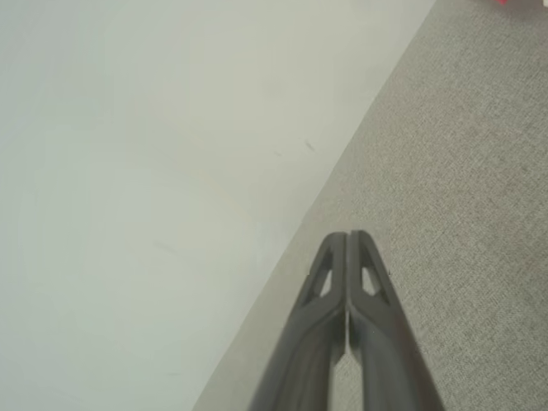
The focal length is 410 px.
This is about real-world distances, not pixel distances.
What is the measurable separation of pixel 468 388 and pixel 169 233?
54.9 cm

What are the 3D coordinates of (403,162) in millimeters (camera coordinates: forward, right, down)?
(334, 109, -37)

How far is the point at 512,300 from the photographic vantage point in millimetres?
165

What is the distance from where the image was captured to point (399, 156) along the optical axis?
1.135 ft

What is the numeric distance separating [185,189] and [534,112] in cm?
50.4

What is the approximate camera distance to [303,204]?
0.631 metres

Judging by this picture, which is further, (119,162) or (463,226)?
(119,162)

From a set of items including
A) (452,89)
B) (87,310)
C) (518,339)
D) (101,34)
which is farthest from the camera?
(87,310)

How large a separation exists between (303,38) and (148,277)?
0.434 metres

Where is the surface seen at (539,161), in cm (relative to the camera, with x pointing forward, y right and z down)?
(18.2, 13.1, -2.3)

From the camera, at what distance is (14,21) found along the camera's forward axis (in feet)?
1.785

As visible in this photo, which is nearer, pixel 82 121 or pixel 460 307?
pixel 460 307

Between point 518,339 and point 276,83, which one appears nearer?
point 518,339

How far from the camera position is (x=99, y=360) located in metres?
0.759

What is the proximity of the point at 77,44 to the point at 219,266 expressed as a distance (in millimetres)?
349

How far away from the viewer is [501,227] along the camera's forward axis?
0.190 metres

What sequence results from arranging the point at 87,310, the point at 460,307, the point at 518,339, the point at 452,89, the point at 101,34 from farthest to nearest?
the point at 87,310 > the point at 101,34 > the point at 452,89 > the point at 460,307 > the point at 518,339

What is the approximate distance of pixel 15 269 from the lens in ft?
2.248

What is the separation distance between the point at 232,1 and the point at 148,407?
2.381ft

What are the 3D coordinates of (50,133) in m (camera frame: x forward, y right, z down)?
(0.602, -0.285, -0.093)

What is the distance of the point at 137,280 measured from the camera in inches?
27.36

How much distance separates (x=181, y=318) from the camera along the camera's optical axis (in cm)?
72.7

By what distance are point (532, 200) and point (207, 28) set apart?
1.534 ft
